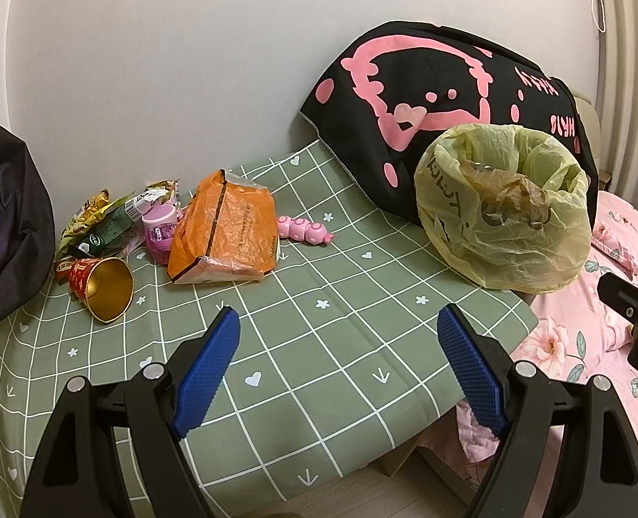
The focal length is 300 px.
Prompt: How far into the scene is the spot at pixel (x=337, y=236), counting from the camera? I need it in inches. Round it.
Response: 15 in.

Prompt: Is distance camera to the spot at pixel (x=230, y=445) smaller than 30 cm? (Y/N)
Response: Y.

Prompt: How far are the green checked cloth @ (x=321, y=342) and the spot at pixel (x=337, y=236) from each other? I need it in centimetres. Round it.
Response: 17 cm.

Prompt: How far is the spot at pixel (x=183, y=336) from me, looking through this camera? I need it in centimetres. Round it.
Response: 24 cm.

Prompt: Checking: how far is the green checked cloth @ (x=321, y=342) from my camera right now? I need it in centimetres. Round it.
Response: 24 cm.

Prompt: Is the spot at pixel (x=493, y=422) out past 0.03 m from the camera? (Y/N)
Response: Y.

